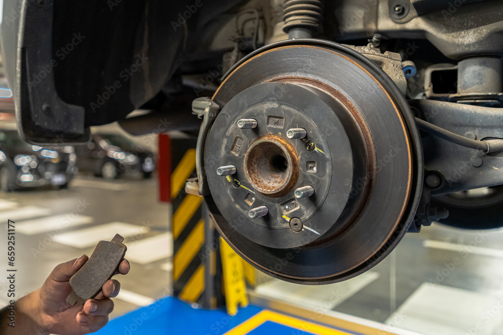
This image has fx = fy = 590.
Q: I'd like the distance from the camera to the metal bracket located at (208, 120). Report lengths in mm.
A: 764 millimetres.
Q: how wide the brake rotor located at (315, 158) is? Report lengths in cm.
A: 29.2 centimetres.
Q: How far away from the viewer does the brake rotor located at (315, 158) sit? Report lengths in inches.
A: 27.0 inches.
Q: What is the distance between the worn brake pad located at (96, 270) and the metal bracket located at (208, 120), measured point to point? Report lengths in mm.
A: 248 millimetres.
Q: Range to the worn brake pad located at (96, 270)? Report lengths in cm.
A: 77.7 centimetres.
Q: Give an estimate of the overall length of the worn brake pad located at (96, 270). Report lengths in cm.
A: 11.4 centimetres.
